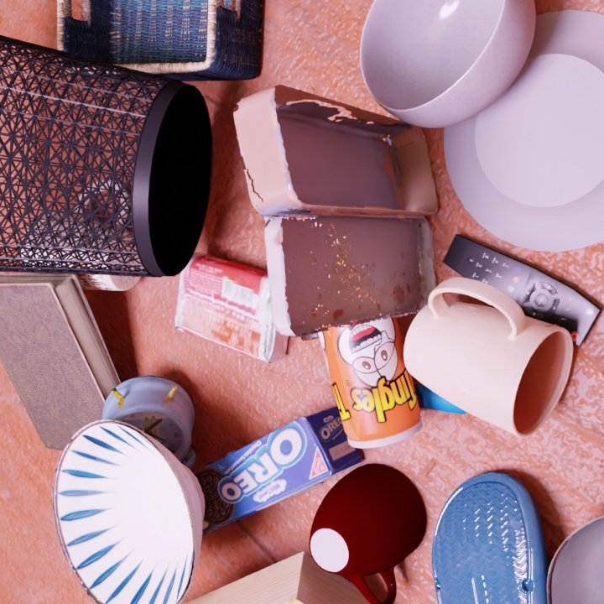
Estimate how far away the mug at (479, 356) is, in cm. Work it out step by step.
Edge pixels: (417, 313), (559, 399)
True size ≈ 12.1 cm
Apparent size = √((559 − 417)² + (399 − 313)²) = 166 px
Focal length ≈ 770 px
Depth = focal length × true size ÷ apparent size = 770 × 12.1 ÷ 166 = 56.1 cm
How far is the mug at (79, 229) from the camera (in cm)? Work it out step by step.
Edge pixels: (19, 252), (136, 253)
True size ≈ 11.7 cm
Apparent size = √((136 − 19)² + (253 − 252)²) = 117 px
Depth = focal length × true size ÷ apparent size = 770 × 11.7 ÷ 117 = 77.0 cm
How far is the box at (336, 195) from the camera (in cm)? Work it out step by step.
Edge pixels: (292, 88), (292, 336)
True size ≈ 17.1 cm
Apparent size = 336 − 88 = 248 px
Depth = focal length × true size ÷ apparent size = 770 × 17.1 ÷ 248 = 53.1 cm
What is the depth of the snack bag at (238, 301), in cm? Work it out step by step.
Edge pixels: (177, 301), (288, 338)
True size ≈ 10.8 cm
Apparent size = √((288 − 177)² + (338 − 301)²) = 117 px
Depth = focal length × true size ÷ apparent size = 770 × 10.8 ÷ 117 = 71.1 cm
